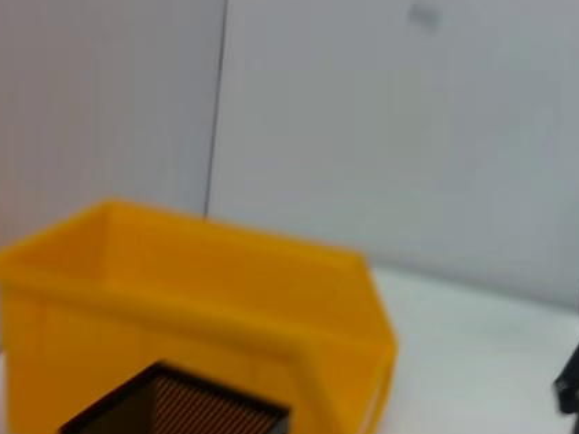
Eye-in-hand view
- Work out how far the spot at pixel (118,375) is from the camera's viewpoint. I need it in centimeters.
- about 46.0 centimeters
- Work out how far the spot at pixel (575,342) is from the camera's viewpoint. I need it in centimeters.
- about 73.1 centimeters
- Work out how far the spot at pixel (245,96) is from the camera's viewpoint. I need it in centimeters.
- about 84.9 centimeters
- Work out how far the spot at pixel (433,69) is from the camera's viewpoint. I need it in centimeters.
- about 79.2 centimeters
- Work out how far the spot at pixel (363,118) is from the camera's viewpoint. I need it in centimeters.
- about 82.3 centimeters
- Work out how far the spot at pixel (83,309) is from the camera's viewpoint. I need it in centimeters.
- about 45.0 centimeters
